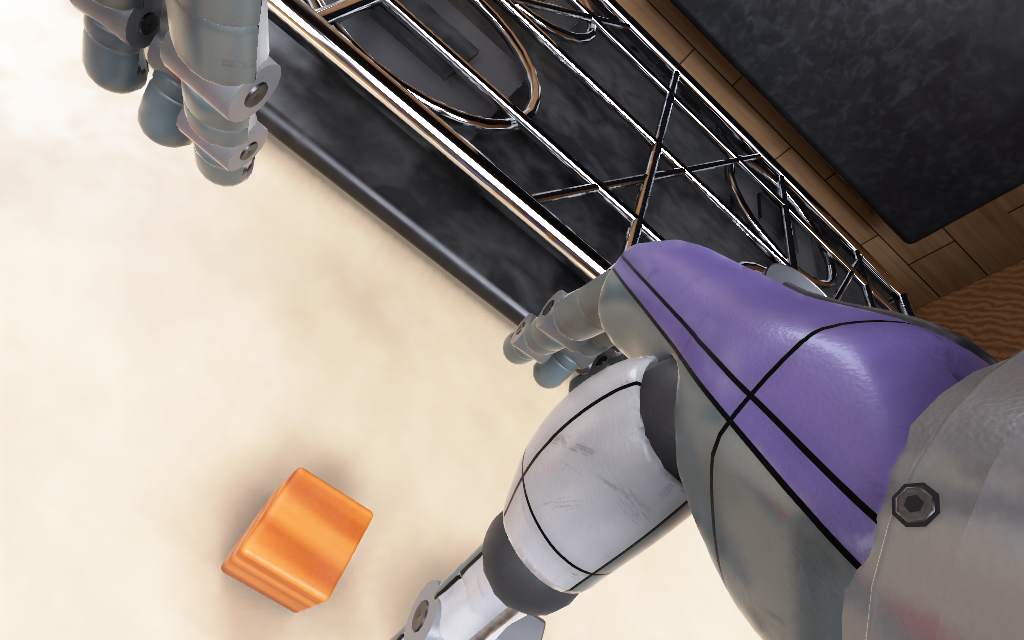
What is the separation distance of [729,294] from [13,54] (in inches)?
18.69

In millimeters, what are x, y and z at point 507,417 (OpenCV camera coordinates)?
(-4, 79, 433)

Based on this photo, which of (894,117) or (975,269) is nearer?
(894,117)

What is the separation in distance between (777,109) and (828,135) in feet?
0.453

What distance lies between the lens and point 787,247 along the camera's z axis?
2.885 ft

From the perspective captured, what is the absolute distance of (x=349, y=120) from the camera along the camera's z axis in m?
0.464

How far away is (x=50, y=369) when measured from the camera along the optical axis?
0.275 m

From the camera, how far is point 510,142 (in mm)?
600

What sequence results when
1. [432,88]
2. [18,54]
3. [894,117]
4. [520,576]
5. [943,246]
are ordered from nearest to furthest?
1. [520,576]
2. [18,54]
3. [432,88]
4. [894,117]
5. [943,246]

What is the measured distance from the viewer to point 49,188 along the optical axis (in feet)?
1.044

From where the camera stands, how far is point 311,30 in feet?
1.422

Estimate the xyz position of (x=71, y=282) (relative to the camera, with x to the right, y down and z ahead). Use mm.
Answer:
(-249, -21, 300)

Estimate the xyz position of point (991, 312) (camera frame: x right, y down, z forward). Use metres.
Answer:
(0.997, -0.016, 1.105)

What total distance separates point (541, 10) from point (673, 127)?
0.314 m

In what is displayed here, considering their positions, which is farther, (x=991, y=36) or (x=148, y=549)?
(x=991, y=36)

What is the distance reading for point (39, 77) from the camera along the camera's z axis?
0.349 meters

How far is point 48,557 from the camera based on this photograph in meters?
0.240

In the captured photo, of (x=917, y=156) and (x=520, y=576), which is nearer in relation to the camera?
(x=520, y=576)

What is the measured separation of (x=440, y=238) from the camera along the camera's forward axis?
1.498 ft

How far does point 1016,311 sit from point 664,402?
1.389 metres

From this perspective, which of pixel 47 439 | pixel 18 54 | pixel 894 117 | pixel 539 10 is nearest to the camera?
pixel 47 439

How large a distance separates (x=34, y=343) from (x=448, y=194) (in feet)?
1.030

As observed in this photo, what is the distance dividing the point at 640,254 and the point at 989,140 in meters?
1.546
